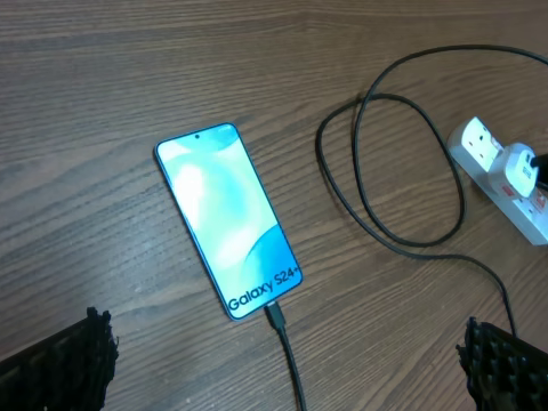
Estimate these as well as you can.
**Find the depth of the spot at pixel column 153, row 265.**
In this image, the depth of the spot at pixel column 153, row 265 is roughly 28.9 cm.

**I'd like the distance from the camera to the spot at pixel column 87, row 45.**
In camera coordinates, the spot at pixel column 87, row 45 has a depth of 30.3 cm.

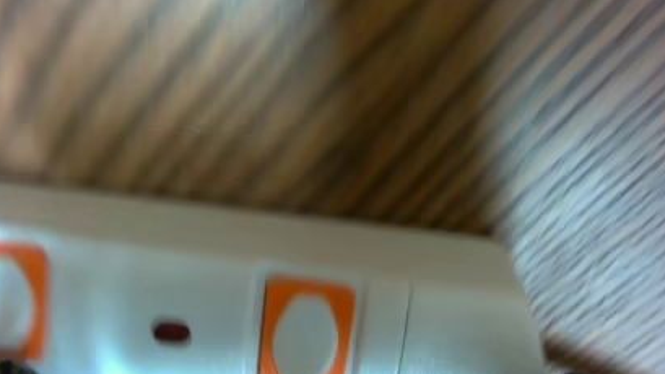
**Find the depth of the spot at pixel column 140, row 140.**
In this image, the depth of the spot at pixel column 140, row 140 is roughly 10.0 cm.

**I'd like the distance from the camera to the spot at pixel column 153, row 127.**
In camera coordinates, the spot at pixel column 153, row 127 has a depth of 9.9 cm.

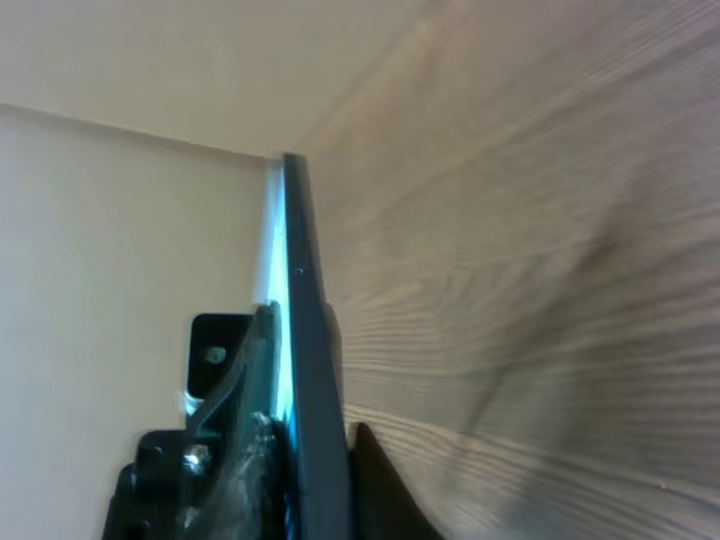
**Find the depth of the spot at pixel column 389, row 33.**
In this image, the depth of the spot at pixel column 389, row 33 is roughly 48.7 cm.

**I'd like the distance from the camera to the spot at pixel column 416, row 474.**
In camera coordinates, the spot at pixel column 416, row 474 has a depth of 41.8 cm.

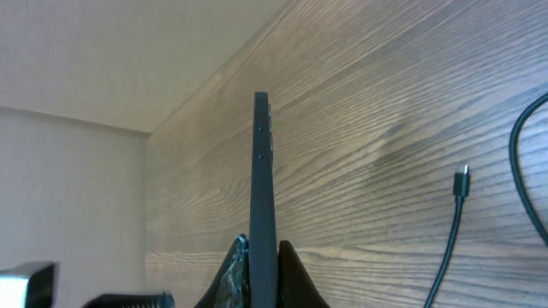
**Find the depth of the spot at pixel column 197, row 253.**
In this image, the depth of the spot at pixel column 197, row 253 is roughly 59.1 cm.

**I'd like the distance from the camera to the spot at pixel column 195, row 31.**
In camera coordinates, the spot at pixel column 195, row 31 has a depth of 48.9 cm.

